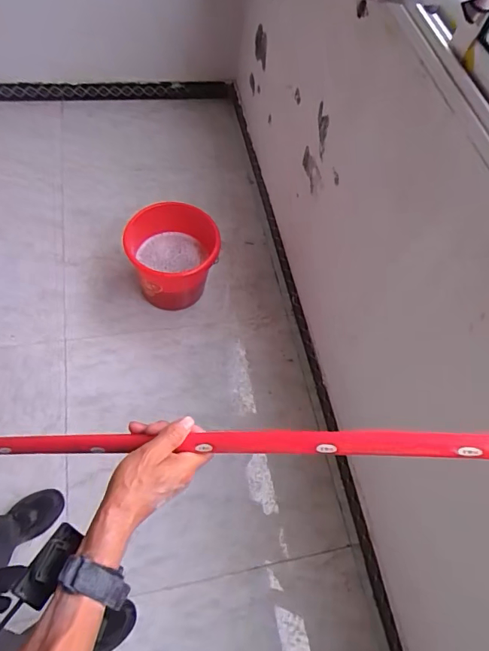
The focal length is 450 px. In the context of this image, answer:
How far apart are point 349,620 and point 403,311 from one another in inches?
34.74

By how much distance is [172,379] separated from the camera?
151.8 centimetres

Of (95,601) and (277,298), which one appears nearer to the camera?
(95,601)

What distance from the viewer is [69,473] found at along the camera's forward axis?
1.337m

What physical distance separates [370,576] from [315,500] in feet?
0.823

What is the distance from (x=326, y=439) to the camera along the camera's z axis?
430 millimetres

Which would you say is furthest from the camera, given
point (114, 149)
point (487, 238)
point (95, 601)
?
point (114, 149)

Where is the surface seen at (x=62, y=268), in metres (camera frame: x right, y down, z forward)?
(-0.683, -0.213, 1.674)

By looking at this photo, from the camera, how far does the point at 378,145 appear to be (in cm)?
112.8

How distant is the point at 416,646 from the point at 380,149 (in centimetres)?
128.1

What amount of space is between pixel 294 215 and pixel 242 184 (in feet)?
1.579

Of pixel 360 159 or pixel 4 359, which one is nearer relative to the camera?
pixel 360 159

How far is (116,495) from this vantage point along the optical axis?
0.412 m

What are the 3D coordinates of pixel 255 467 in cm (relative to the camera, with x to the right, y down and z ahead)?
(3.4, 44.4, 138.7)

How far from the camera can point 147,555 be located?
1254mm

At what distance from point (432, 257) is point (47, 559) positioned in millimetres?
893

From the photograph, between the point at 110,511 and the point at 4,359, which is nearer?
the point at 110,511

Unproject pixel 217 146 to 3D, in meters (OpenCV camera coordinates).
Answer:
(-0.122, -0.818, 2.038)

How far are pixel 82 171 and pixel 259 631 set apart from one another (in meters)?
1.748

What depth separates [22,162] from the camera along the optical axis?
1.872m

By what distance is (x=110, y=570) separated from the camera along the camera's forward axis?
1.260 feet

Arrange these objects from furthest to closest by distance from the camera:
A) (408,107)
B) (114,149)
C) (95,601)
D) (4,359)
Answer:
(114,149) > (4,359) > (408,107) > (95,601)

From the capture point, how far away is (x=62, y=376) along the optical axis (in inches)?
58.10
